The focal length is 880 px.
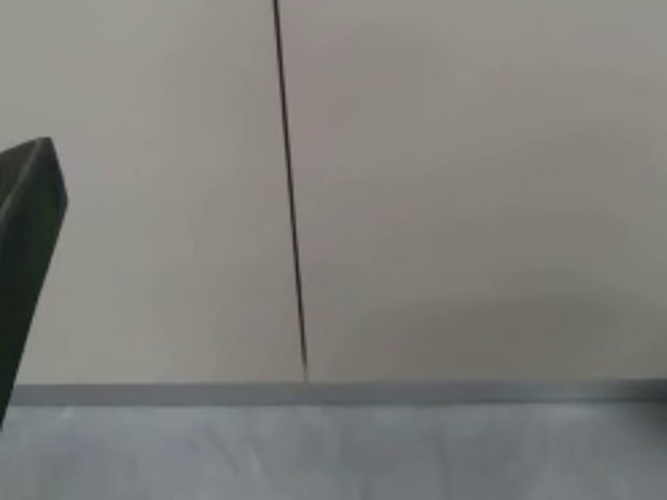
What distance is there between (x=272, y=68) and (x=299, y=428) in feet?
1.304

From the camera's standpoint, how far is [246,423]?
2.615 feet

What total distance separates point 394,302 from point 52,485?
0.343 metres

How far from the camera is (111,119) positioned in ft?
1.697

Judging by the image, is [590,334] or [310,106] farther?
[590,334]

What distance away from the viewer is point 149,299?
0.635 m

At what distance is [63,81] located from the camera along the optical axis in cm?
49.7

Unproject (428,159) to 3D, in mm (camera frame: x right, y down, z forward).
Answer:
(58, -57, 545)

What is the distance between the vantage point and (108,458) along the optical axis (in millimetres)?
770

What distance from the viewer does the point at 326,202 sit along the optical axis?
0.570 m

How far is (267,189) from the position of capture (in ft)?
1.836

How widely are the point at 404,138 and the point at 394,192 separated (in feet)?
0.144

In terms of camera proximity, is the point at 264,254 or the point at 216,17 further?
the point at 264,254

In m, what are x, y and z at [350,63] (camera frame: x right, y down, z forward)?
(0.009, -0.106, 0.492)

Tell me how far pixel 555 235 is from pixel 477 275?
0.063 m

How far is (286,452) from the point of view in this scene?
776 mm

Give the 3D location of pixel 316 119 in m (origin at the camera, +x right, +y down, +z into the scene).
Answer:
(-0.011, -0.078, 0.521)

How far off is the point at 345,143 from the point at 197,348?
0.752ft

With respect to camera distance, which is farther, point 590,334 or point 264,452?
point 264,452

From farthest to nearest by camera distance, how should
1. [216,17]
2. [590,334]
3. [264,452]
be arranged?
[264,452] → [590,334] → [216,17]

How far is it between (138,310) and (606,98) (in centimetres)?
35.5

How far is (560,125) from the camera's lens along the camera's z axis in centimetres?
52.7

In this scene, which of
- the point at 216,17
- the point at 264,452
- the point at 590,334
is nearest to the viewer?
the point at 216,17
